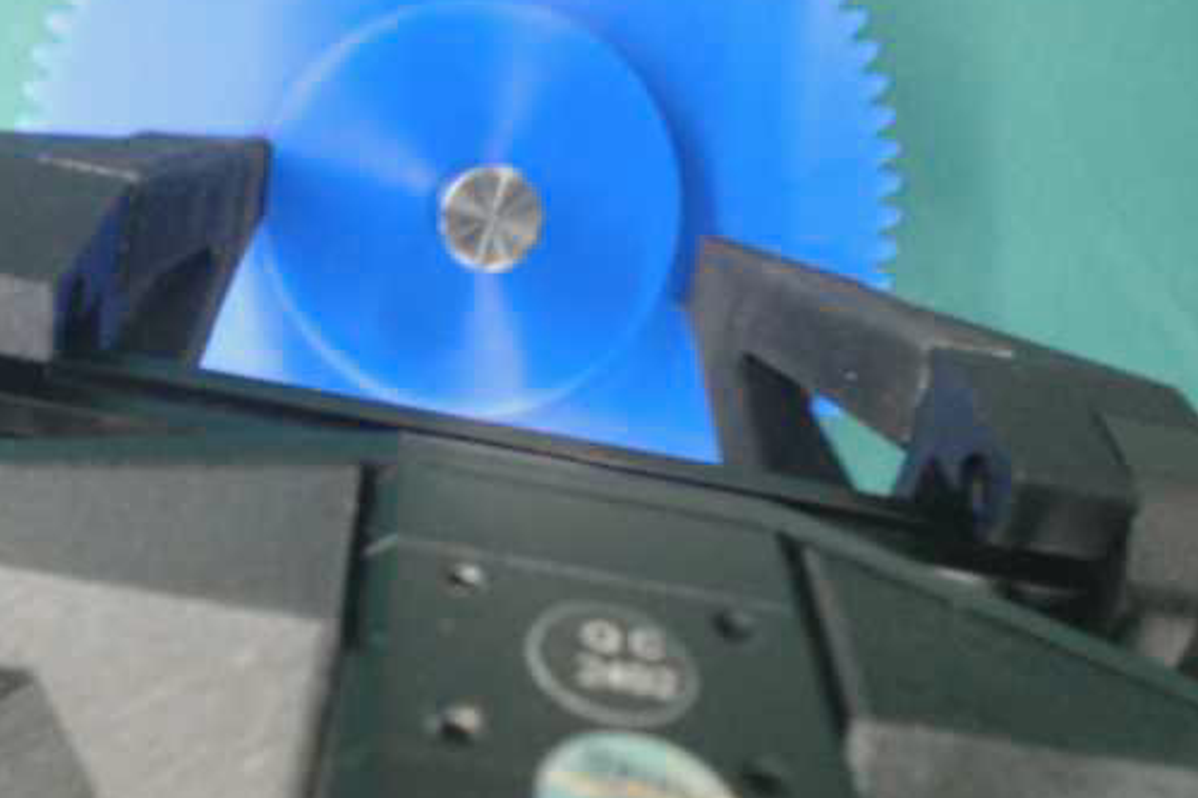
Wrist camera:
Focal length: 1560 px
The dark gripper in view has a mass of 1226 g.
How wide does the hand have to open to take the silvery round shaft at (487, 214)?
Roughly 1.2 cm.
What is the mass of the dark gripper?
1226 g
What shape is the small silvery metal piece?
The small silvery metal piece is round.
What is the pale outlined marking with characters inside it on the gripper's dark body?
A QC mark
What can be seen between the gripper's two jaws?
A blue toothed disc
